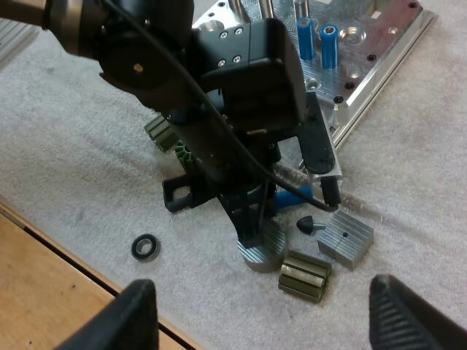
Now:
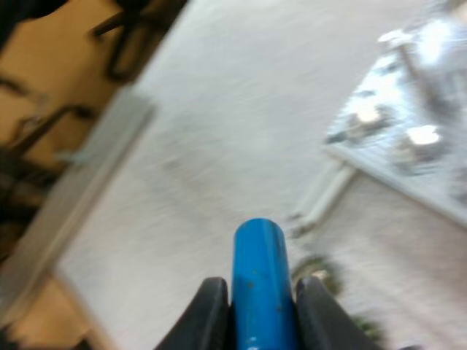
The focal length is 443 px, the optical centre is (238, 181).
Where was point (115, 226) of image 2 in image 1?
out of view
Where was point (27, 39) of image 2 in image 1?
out of view
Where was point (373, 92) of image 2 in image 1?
[214, 14]
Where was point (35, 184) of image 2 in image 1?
out of view
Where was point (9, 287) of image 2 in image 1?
out of view
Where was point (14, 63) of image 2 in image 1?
out of view
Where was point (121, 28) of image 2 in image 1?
out of view
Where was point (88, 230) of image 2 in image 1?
out of view
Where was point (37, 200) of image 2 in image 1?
out of view
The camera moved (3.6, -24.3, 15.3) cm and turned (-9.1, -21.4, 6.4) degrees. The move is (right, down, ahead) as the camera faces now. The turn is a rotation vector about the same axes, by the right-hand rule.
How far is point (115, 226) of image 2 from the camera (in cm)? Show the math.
Match in image 1: out of view, so can't triangulate
Depth by eye ~ 58.6 cm
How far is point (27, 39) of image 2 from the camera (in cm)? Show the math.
Match in image 1: out of view, so can't triangulate
Depth by eye ~ 244.0 cm
